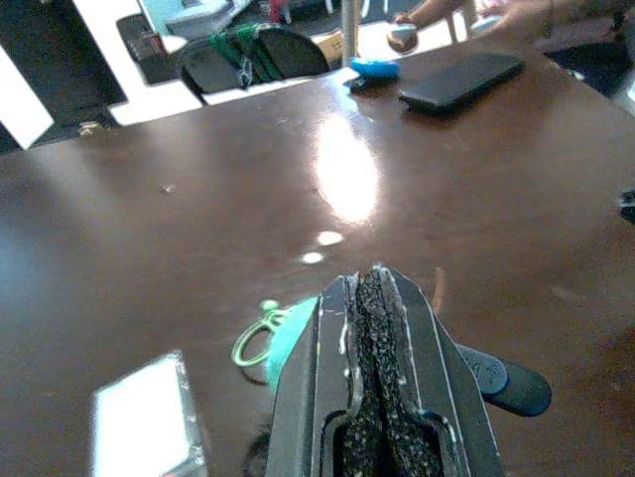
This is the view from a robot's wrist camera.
What's the distance to the green clip at 249,335 from the camera position (cm)? Reply in plain English.
The green clip at 249,335 sits about 27.4cm away.
How far off is the spot at 283,311 from whoever took this picture (cm)? Reply in plain English.
The spot at 283,311 sits about 28.9cm away.
Which is the more distant of the spot at 515,120 and the white card at 145,422? Reply in plain English.
I think the spot at 515,120.
is the spot at 170,384 further away than 50cm from cam
Write 1 for yes and 0 for no.
0
Now find how far the white card at 145,422 is from the green clip at 249,335. Give it in cm. Reply in plain English.
They're about 7.9cm apart.
whether the spot at 452,184 is farther from the viewer than the spot at 187,175
Write 1 for yes and 0 for no.
0
What is the distance between the spot at 187,175 and the spot at 170,384, measured point to point (cm)? Reply in plain English.
Approximately 31.8cm.
